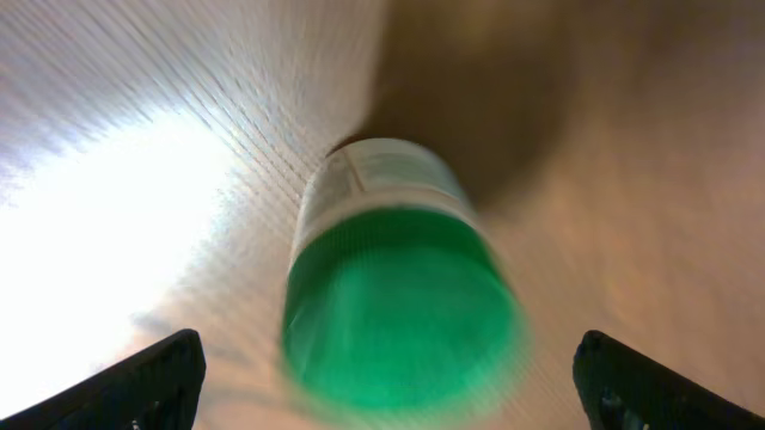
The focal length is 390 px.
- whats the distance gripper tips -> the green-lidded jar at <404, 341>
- 0.007 m
